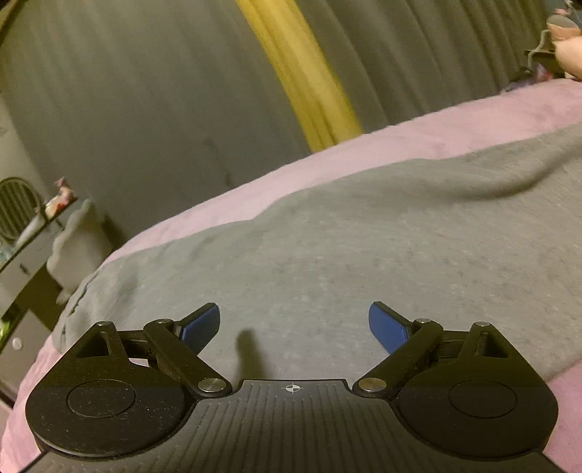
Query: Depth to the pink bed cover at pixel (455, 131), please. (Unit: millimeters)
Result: 324 mm
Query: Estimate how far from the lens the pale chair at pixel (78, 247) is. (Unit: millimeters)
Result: 1149 mm
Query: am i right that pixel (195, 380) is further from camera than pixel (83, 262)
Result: nope
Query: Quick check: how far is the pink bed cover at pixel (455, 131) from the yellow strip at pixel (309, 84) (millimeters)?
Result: 936 mm
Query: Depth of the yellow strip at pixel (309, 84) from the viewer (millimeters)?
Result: 1067 mm
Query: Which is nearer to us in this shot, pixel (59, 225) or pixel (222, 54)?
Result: pixel (222, 54)
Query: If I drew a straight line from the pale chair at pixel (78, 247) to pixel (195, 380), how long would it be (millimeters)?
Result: 1578 mm
